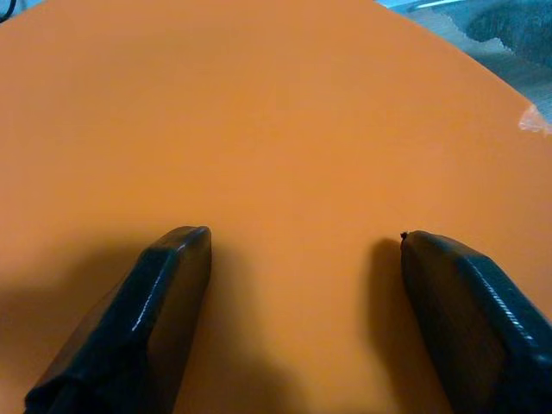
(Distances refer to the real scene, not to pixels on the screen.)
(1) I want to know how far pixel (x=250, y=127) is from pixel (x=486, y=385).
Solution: 4.1 in
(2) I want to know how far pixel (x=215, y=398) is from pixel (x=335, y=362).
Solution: 1.2 in
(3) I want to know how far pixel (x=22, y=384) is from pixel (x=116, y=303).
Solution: 1.7 in
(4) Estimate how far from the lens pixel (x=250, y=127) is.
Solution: 5.1 in
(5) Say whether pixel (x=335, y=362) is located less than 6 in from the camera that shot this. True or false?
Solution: true
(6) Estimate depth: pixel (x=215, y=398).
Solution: 3.2 in
